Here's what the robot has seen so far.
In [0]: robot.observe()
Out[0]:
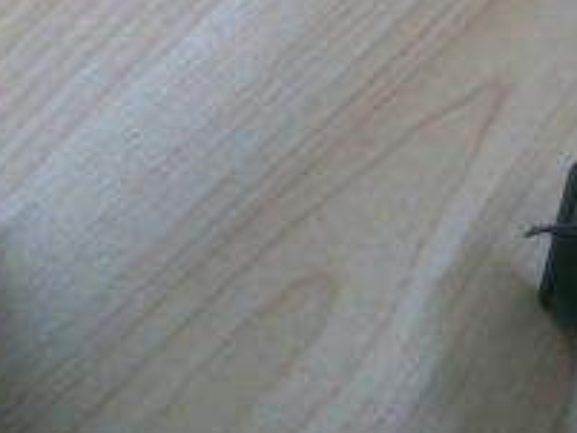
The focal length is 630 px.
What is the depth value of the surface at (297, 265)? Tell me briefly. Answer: Roughly 100 mm from the viewpoint.
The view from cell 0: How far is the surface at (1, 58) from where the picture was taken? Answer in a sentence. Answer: That's 107 mm.
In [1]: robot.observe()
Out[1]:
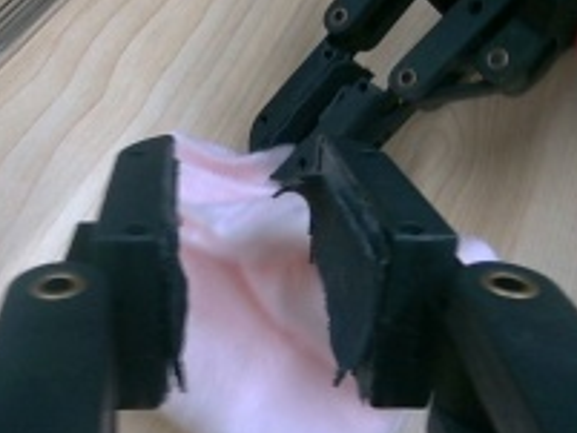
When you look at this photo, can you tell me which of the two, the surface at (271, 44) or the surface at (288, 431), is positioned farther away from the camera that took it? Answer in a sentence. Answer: The surface at (271, 44) is the farther one.
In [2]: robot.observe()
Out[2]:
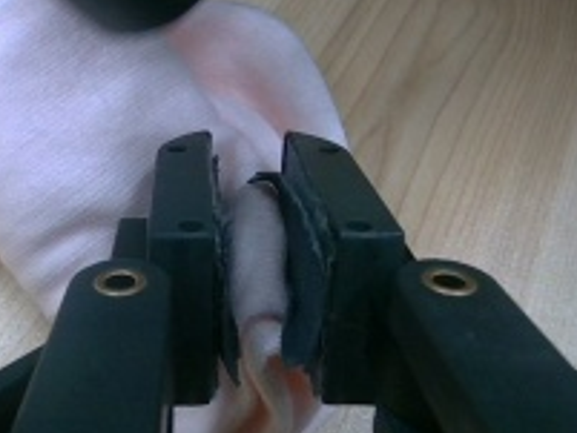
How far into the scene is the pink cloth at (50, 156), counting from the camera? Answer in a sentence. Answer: The camera is 90 mm from the pink cloth at (50, 156).
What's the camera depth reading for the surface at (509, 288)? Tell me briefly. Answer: About 130 mm from the camera.
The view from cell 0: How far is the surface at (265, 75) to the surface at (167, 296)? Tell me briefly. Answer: Just about 44 mm.
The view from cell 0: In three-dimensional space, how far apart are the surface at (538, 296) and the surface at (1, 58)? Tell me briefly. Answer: approx 99 mm
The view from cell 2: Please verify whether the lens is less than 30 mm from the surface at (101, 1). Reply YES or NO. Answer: NO
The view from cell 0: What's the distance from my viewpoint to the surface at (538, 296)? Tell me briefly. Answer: Looks like 103 mm.
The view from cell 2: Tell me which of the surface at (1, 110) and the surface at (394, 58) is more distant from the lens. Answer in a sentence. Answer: I'd go with the surface at (394, 58).
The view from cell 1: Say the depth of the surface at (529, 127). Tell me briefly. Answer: Approximately 233 mm.
